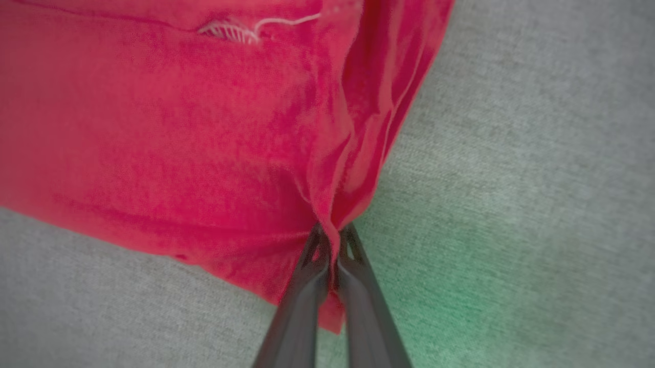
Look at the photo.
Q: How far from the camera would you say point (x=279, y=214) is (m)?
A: Roughly 0.092 meters from the viewpoint.
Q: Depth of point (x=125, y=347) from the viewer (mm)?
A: 109 millimeters from the camera.
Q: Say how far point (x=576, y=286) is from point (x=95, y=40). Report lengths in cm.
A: Looks like 20.3 centimeters.
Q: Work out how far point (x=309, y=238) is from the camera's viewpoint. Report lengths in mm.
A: Somewhere near 83 millimeters.
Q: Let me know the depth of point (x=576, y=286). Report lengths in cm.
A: 8.8 centimeters from the camera.
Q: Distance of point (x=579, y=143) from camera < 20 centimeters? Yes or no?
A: Yes
